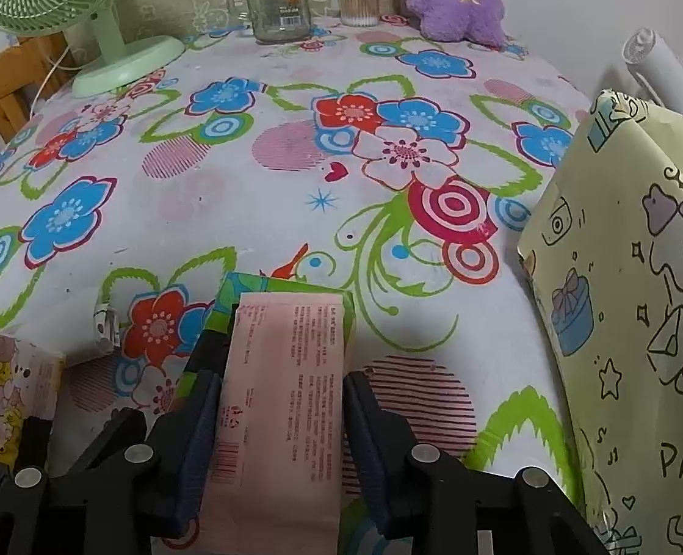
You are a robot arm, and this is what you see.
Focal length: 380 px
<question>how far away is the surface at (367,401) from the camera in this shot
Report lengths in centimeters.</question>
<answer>10.3 centimeters or so.</answer>
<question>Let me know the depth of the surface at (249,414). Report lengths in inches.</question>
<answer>Roughly 4.2 inches.</answer>
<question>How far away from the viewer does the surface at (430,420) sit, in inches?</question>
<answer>I'd say 5.3 inches.</answer>
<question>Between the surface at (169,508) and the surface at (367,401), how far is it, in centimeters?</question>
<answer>~6.1 centimeters</answer>
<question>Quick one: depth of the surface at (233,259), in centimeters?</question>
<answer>That's 18.5 centimeters.</answer>
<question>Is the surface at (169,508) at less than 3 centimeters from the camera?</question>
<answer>no</answer>
